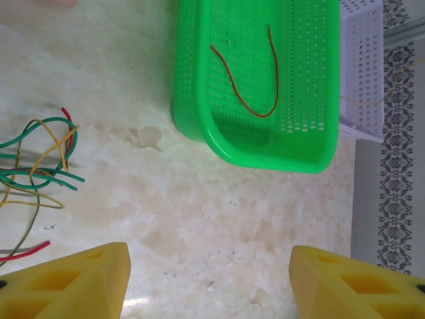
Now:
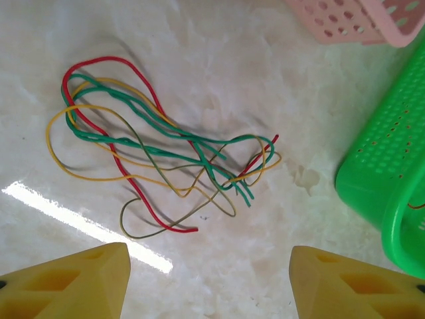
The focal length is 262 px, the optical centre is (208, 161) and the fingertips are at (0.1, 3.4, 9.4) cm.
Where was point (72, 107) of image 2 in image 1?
out of view
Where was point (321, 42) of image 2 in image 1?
[71, 5]
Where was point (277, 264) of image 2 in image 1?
[170, 228]
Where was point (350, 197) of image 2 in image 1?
[197, 133]
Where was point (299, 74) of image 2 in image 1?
[69, 44]
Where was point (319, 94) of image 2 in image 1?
[105, 55]
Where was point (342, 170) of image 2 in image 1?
[174, 113]
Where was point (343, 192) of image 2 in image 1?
[190, 132]
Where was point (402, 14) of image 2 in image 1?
out of view
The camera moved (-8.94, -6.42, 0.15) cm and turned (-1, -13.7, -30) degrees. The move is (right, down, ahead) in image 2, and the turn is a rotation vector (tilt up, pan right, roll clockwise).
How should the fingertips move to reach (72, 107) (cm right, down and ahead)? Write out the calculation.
Same point in image 1: out of view, so can't triangulate
Depth by eye ≈ 17.6 cm
Right of the camera = (x - centre x) · depth / focal length = (72 - 208) · 17.6 / 262 = -9.1 cm
Down from the camera = (y - centre y) · depth / focal length = (107 - 161) · 17.6 / 262 = -3.6 cm
Offset = (right, down, depth) - fingertips = (-9.1, -3.6, 17.6) - (0.1, 3.4, 9.4) = (-9.2, -7.0, 8.2) cm
Between the fingers? no
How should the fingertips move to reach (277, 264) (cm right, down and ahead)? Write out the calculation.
Same point in image 1: (170, 228)
Lens distortion: small
With the camera's turn undone = (170, 228) rotated by (1, 13.7, 30) degrees = (204, 211)
Disparity in x = 204 - 277 = -73 px
Pixels from centre = 204 - 208 = -4 px
Depth = (focal length · move right - pixels from centre · move ahead) / disparity = (262 · (-8.94) - (-4) · 0.15) / (-73) = (-2342.28 - (-0.6)) / (-73) = -2341.68 / (-73) = 32.1 cm
Right of the camera = (x - centre x) · depth / focal length = (277 - 208) · 32.1 / 262 = 8.5 cm
Down from the camera = (y - centre y) · depth / focal length = (264 - 161) · 32.1 / 262 = 12.6 cm
Offset = (right, down, depth) - fingertips = (8.5, 12.6, 32.1) - (0.1, 3.4, 9.4) = (8.4, 9.2, 22.7) cm
Between the fingers? no
